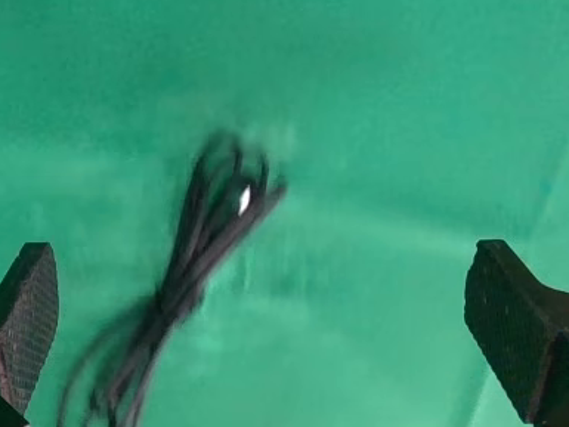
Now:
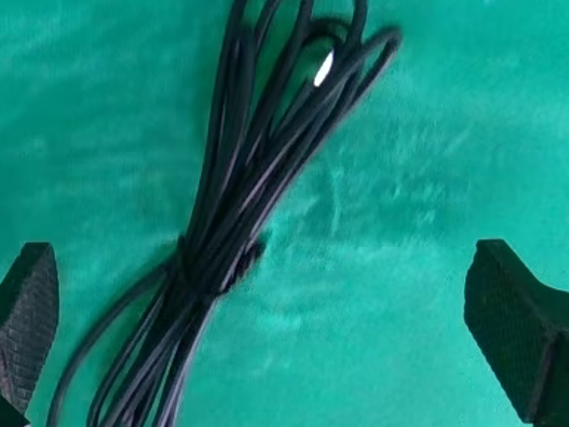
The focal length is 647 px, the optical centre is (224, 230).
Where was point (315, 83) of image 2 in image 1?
[240, 206]
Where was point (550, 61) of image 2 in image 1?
[377, 197]
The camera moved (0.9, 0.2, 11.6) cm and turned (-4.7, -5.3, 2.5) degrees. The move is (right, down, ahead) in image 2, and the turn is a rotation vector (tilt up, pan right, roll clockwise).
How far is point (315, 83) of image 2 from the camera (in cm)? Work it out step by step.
Match in image 1: (240, 206)
Lens distortion: small
Corrected for the turn = (240, 206) rotated by (4.7, 5.3, -2.5) degrees = (298, 150)
Shift in y = 150 - 83 = 67 px
Pixels from centre = 150 - 230 = -80 px
Depth = (focal length * move down - pixels from centre * move ahead) / shift = (647 * 0.2 - (-80) * 11.6) / 67 = (129.4 - (-928)) / 67 = 1057.4 / 67 = 15.8 cm
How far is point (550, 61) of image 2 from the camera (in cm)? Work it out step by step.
Match in image 1: (377, 197)
Lens distortion: small
Corrected for the turn = (377, 197) rotated by (4.7, 5.3, -2.5) degrees = (441, 134)
Shift in x = 441 - 550 = -109 px
Pixels from centre = 441 - 224 = 217 px
Depth = (focal length * move right - pixels from centre * move ahead) / shift = (647 * 0.9 - 217 * 11.6) / (-109) = (582.3 - 2517.2) / (-109) = -1934.9 / (-109) = 17.8 cm
